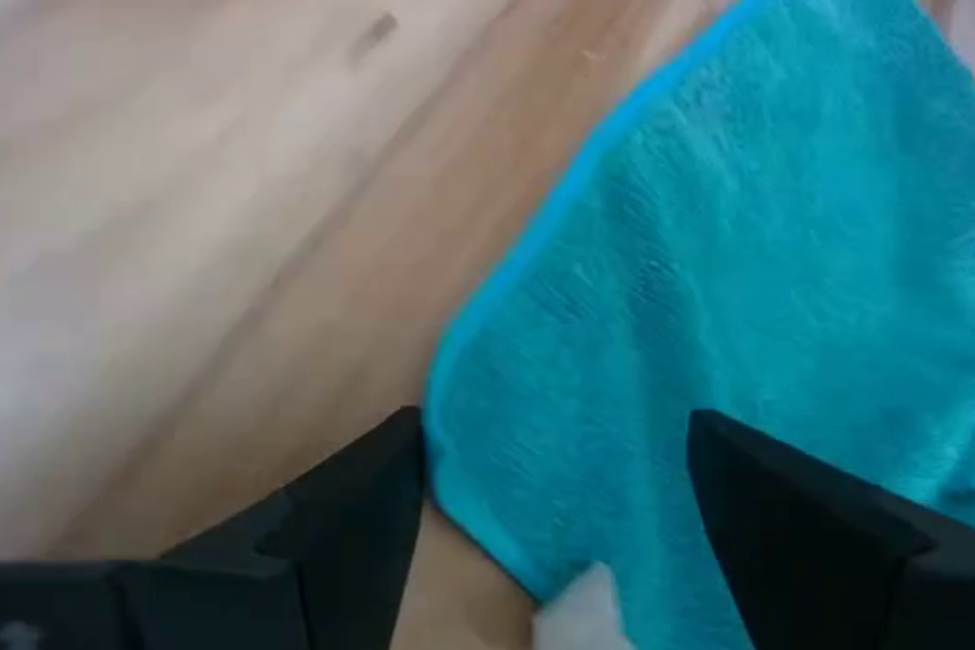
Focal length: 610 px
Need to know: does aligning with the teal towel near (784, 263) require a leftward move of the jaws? No.
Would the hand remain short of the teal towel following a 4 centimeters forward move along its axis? Yes.
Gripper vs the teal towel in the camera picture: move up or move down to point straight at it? up
